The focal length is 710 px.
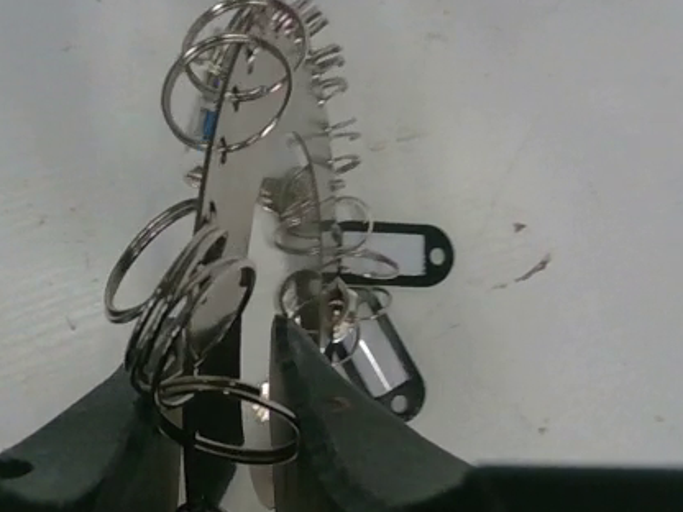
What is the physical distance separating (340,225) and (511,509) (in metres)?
0.21

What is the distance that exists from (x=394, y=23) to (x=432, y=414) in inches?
5.61

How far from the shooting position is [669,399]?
0.28 meters

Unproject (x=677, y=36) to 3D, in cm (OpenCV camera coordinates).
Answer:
(13.5, -8.9, 31.0)

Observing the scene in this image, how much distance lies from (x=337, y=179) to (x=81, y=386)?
0.11m

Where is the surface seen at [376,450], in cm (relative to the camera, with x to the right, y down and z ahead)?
(0.4, 2.2, 8.2)

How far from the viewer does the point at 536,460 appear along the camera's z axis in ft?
0.84

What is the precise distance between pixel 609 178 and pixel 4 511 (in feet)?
0.92

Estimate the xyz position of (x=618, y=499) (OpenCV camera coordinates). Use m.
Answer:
(0.012, 0.011, 0.034)

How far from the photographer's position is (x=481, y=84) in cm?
27.7

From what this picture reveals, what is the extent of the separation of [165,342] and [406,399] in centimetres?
13.6

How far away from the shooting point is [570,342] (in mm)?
269

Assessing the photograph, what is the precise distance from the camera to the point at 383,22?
26.8cm

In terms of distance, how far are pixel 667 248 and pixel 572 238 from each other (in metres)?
0.04

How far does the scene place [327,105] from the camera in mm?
254

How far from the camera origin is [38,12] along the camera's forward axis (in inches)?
8.90

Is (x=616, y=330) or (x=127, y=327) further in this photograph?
(x=616, y=330)

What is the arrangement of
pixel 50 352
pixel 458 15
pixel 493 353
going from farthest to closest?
pixel 458 15
pixel 493 353
pixel 50 352

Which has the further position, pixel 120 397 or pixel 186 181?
pixel 186 181

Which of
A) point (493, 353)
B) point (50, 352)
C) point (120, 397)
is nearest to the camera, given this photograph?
point (120, 397)

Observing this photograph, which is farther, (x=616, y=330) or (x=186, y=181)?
(x=616, y=330)

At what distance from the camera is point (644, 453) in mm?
270

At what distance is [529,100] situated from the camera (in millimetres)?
282
